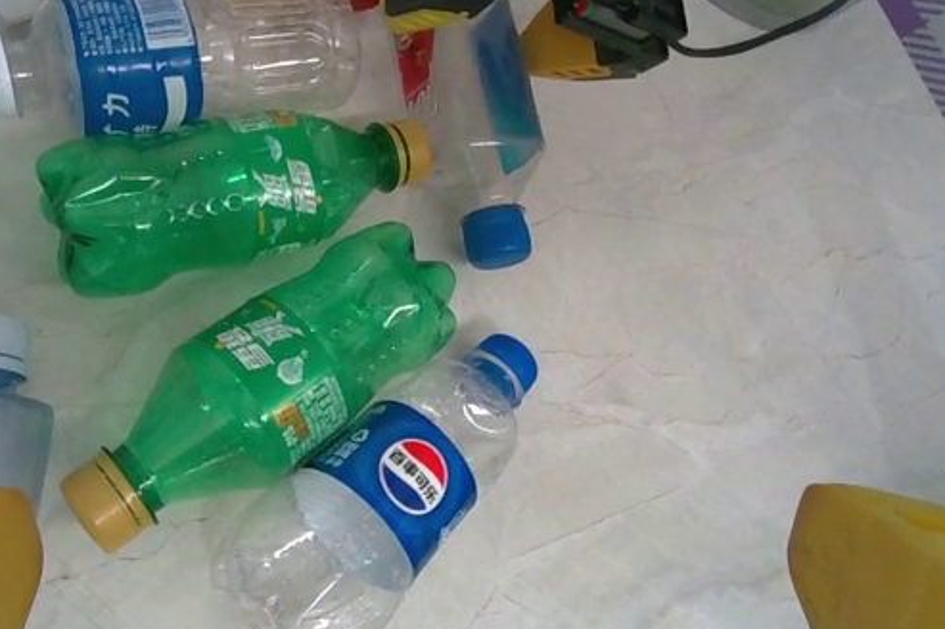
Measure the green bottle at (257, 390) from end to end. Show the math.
Actual span ≈ 15.4 cm
Edge pixels: (83, 522), (428, 263)
Span in the image = √((428 − 83)² + (522 − 263)²) = 431 px
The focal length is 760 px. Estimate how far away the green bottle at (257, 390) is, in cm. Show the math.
Depth = focal length × actual span ÷ span in the image = 760 × 15.4 ÷ 431 = 27.2 cm
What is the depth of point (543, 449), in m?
0.35
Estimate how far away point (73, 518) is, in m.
0.27
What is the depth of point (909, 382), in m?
0.47
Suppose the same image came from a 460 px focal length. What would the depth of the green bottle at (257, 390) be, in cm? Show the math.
Depth = focal length × actual span ÷ span in the image = 460 × 15.4 ÷ 431 = 16.4 cm
